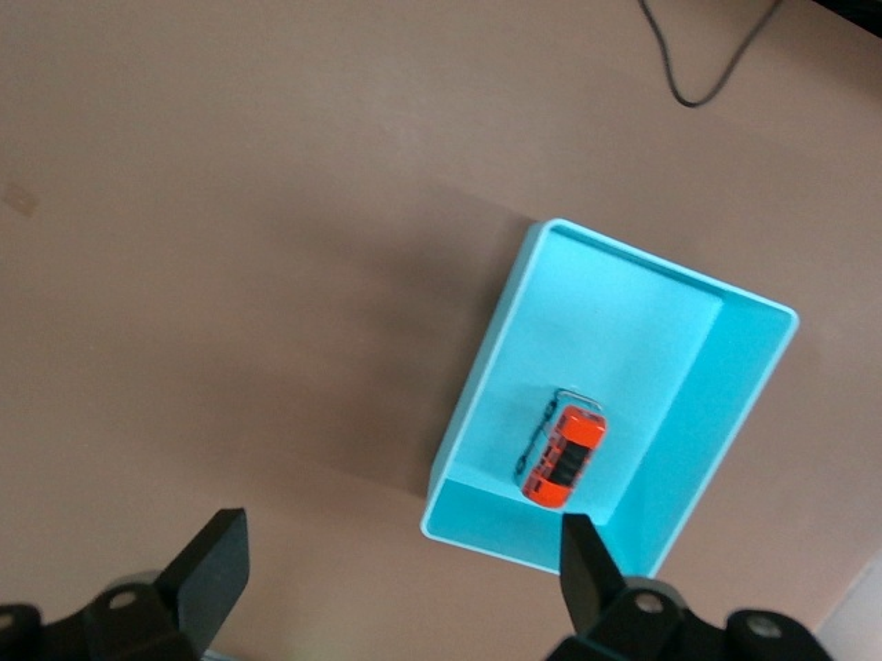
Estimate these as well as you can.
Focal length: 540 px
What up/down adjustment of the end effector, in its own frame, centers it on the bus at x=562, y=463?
Down: 11.6 centimetres

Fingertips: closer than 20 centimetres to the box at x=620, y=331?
No

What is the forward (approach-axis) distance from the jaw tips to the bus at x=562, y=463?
36.3 centimetres

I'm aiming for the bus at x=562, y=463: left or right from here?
Right

